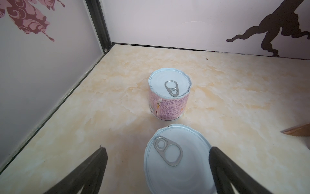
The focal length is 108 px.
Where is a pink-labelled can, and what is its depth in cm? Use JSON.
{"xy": [169, 99], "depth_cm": 16.2}
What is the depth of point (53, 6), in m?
0.26
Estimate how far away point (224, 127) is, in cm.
19.9
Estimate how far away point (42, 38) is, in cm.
24.2
